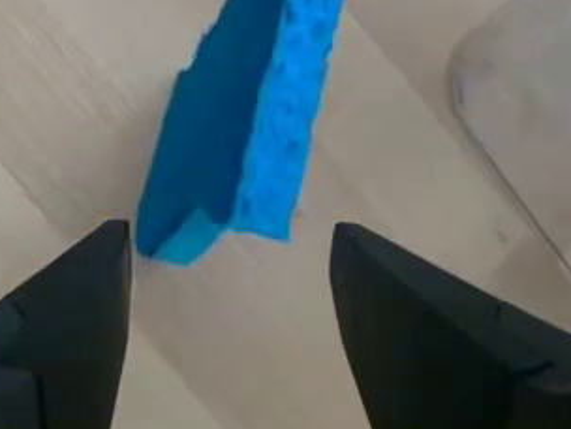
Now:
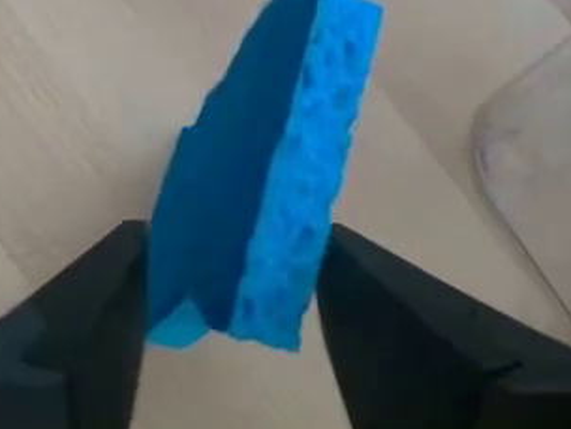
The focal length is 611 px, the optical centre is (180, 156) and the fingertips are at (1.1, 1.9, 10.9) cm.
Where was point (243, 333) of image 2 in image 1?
[242, 226]
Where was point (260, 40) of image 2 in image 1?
out of view
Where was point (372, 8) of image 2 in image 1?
out of view
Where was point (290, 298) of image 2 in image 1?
[281, 196]
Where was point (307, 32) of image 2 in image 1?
out of view
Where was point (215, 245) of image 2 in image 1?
[215, 161]
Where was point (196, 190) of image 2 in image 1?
[189, 115]
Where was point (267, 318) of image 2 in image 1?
[262, 214]
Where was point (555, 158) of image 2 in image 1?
[528, 90]
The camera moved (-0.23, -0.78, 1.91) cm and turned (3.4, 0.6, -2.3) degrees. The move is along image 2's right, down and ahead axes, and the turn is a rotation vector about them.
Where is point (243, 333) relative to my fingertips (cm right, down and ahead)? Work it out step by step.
Same point in image 1: (242, 226)
Lens distortion: small
Without the rotation = (242, 226) rotated by (-3.4, -0.6, 2.3) degrees = (232, 265)
Disparity in y = 265 - 333 = -68 px
Pixels from centre = 265 - 156 = 109 px
Depth = (focal length * move down - pixels from centre * move ahead) / disparity = (611 * (-0.78) - 109 * 1.91) / (-68) = (-476.58 - 208.19) / (-68) = -684.77 / (-68) = 10.1 cm
Right of the camera = (x - centre x) * depth / focal length = (243 - 180) * 10.1 / 611 = 1.0 cm
Down from the camera = (y - centre y) * depth / focal length = (333 - 156) * 10.1 / 611 = 2.9 cm
Offset = (right, down, depth) - fingertips = (1.0, 2.9, 10.1) - (1.1, 1.9, 10.9) = (-0.1, 1.0, -0.8) cm
If I closed now, would that point be between the fingertips? yes
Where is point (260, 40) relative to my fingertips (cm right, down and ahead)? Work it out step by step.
Same point in image 1: out of view, so can't triangulate
Depth ~ 11.9 cm
Right of the camera = (x - centre x) * depth / focal length = (260 - 180) * 11.9 / 611 = 1.6 cm
Down from the camera = (y - centre y) * depth / focal length = (40 - 156) * 11.9 / 611 = -2.3 cm
Offset = (right, down, depth) - fingertips = (1.6, -2.3, 11.9) - (1.1, 1.9, 10.9) = (0.5, -4.2, 1.0) cm
If I closed now, would that point be between the fingertips? no
